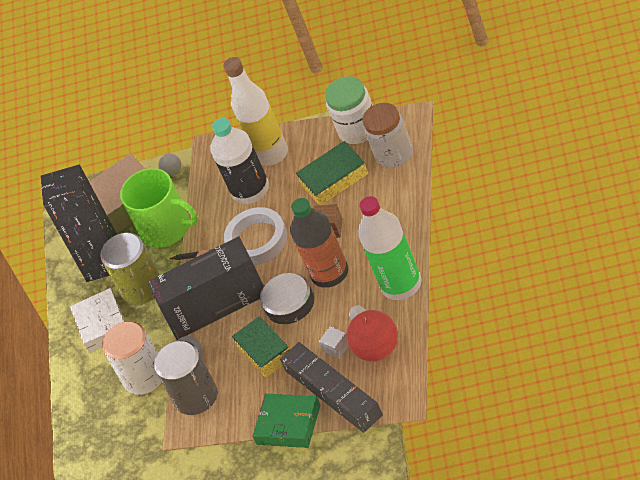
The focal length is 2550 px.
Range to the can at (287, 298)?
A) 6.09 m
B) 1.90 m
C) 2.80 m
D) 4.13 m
D
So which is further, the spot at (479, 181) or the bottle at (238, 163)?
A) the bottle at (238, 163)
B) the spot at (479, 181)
B
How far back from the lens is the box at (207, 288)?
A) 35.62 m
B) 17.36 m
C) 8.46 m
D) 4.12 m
D
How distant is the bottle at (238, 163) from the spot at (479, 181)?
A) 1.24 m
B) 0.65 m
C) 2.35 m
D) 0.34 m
A
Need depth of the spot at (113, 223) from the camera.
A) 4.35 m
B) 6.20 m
A
